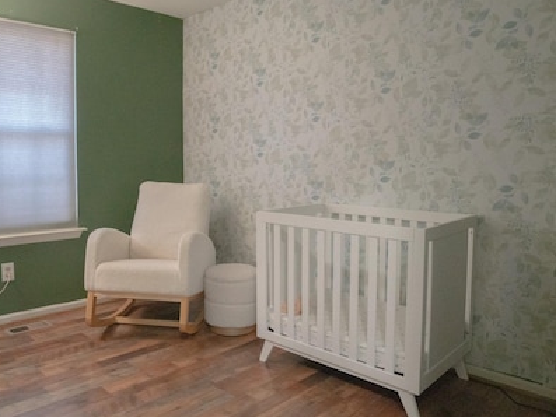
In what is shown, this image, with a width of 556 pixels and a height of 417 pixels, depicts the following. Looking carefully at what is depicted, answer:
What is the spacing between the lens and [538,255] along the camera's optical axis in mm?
2020

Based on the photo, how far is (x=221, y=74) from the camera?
3.25 metres

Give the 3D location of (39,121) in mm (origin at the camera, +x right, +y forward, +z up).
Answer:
(-1518, 2768, 558)

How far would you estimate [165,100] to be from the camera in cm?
343

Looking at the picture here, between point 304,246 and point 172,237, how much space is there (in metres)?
1.21

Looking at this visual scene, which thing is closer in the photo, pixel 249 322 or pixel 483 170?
pixel 483 170

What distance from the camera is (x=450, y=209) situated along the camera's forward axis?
2.25 metres

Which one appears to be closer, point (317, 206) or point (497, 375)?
point (497, 375)

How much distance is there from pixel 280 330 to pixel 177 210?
1212 mm

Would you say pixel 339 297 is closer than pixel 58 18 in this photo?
Yes

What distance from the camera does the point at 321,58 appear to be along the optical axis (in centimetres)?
268

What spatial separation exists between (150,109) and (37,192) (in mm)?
1018

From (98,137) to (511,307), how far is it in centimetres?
265

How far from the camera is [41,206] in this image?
2.83m

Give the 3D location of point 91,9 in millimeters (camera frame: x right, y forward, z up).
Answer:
(-1262, 2938, 1350)

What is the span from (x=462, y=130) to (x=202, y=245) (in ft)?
5.02

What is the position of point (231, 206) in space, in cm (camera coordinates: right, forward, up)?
(-34, 330, 2)

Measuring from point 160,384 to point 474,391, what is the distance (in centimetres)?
140

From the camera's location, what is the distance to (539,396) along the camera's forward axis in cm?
205

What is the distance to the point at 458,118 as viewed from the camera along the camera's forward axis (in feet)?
7.14

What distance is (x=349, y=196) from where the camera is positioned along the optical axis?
8.60 ft
